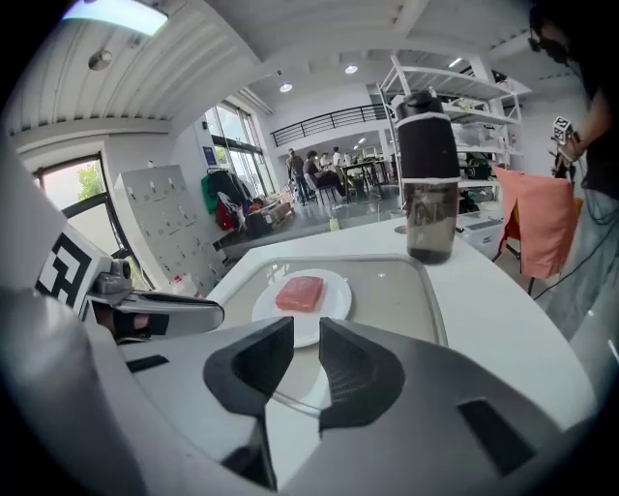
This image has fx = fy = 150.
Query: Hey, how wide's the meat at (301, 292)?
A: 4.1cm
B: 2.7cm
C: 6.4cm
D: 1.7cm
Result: C
